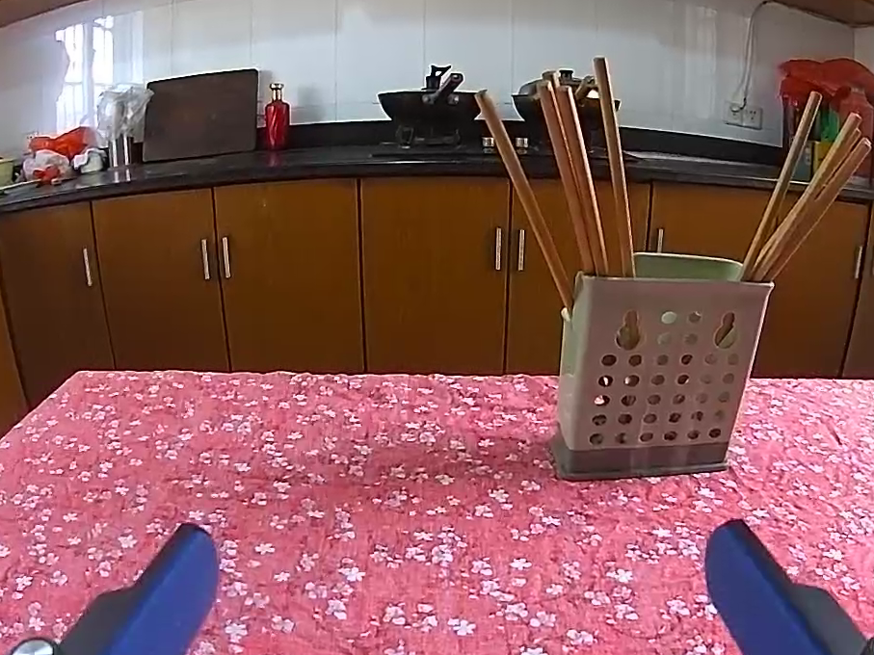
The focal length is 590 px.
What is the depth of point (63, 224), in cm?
133.4
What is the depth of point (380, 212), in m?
1.420
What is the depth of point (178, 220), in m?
1.369
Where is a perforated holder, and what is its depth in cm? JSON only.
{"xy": [656, 348], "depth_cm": 35.6}
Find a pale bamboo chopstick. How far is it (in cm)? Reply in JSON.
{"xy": [619, 165], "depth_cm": 29.9}
